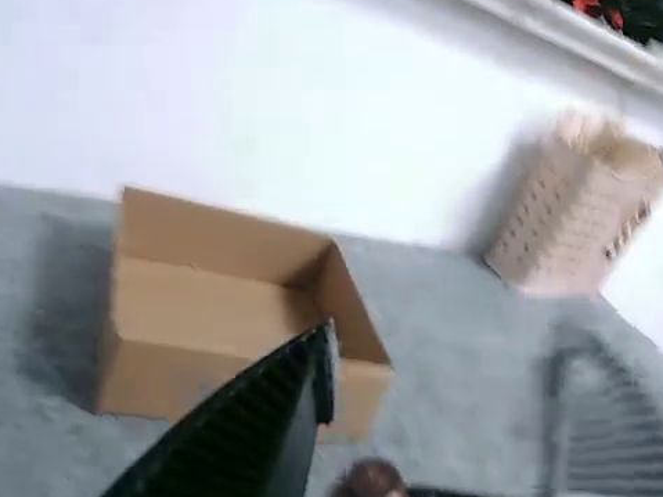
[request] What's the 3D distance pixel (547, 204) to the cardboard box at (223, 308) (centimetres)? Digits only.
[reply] 38.6
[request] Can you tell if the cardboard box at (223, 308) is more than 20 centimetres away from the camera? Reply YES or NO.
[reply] YES
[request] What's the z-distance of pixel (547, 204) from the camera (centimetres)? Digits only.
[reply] 65.3
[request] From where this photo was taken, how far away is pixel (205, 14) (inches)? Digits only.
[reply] 18.0
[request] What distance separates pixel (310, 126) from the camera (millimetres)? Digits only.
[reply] 544
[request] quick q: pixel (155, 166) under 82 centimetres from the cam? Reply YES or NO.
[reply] YES
